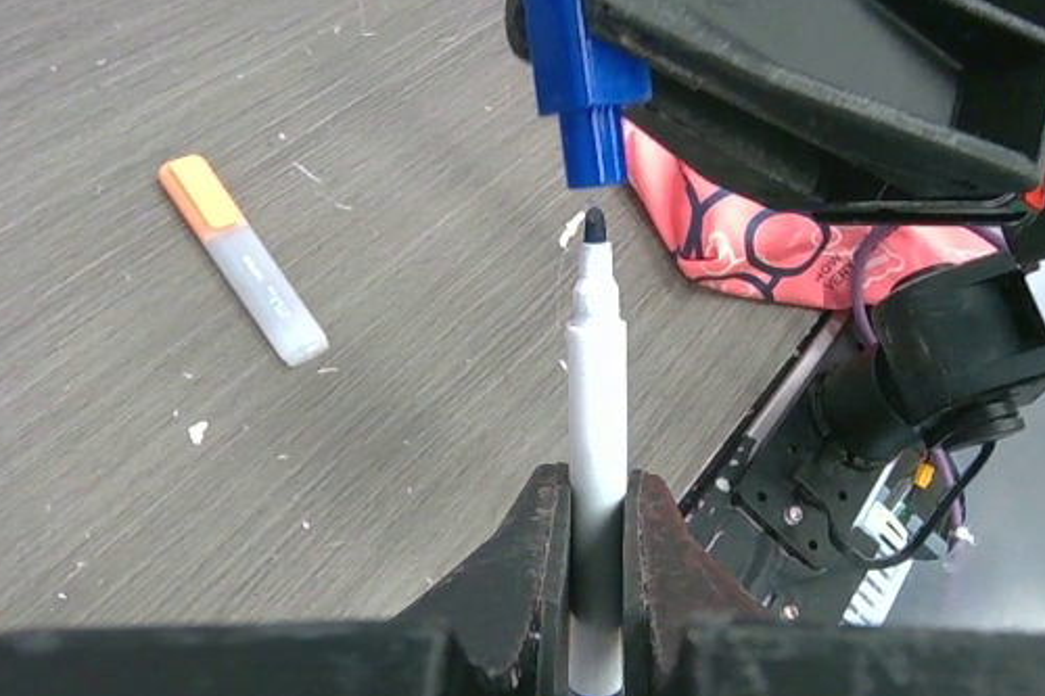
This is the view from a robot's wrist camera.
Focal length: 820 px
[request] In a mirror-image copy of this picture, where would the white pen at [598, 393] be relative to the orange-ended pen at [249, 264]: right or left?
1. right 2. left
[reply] 2. left
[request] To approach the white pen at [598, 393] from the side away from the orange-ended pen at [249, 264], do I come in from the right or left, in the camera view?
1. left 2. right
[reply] 2. right
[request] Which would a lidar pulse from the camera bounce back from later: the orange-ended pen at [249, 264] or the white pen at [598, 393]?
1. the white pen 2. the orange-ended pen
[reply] 2. the orange-ended pen
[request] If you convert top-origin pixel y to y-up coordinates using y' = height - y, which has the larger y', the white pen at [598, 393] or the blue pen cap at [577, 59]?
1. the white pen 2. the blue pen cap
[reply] 2. the blue pen cap
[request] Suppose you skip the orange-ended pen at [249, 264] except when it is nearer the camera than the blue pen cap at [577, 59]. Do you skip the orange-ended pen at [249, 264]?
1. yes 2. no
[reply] 1. yes
